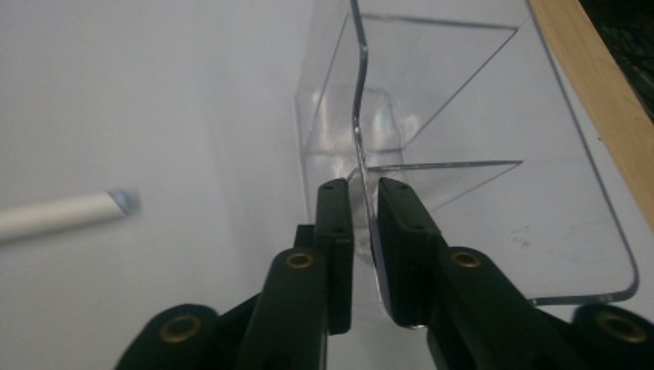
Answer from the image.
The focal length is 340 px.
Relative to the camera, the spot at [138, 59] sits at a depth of 179 mm.
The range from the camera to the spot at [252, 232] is 164 mm.
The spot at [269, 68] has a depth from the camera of 198 mm.
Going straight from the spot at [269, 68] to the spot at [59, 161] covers 116 mm.
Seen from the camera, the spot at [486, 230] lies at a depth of 202 mm.
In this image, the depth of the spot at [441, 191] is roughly 201 mm.
